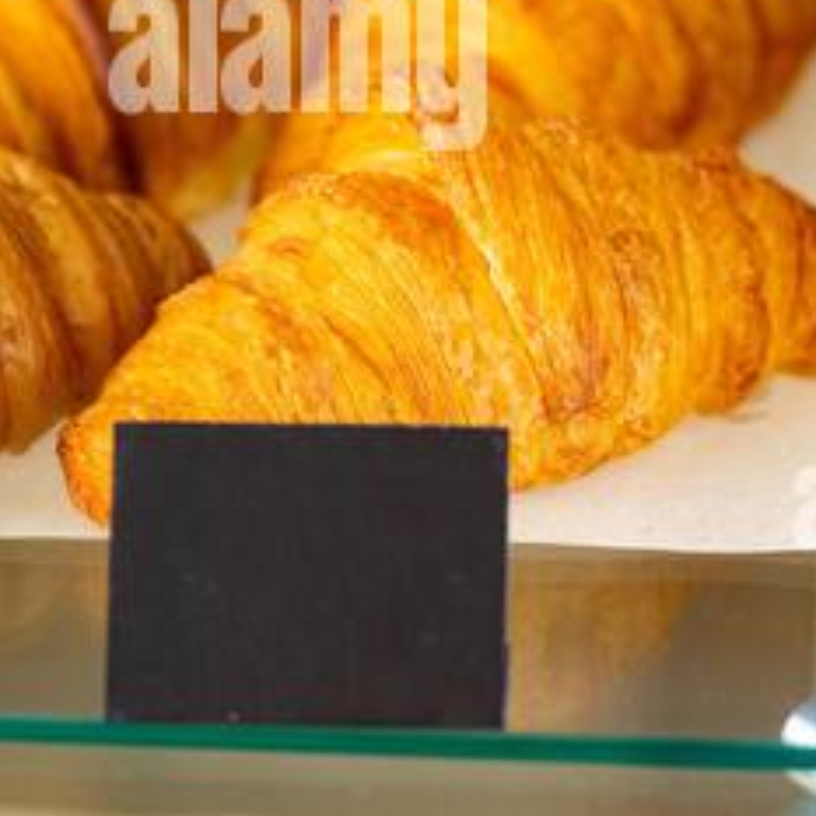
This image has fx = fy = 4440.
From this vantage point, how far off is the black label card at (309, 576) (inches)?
Around 33.2 in
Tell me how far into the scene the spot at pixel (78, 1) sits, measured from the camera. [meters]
Around 1.111 m
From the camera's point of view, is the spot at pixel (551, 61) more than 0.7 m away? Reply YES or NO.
YES
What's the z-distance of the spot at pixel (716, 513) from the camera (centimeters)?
Around 93.1 cm
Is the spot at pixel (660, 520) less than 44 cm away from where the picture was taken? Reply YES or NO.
NO
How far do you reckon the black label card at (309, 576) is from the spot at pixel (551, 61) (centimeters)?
Around 25.8 cm
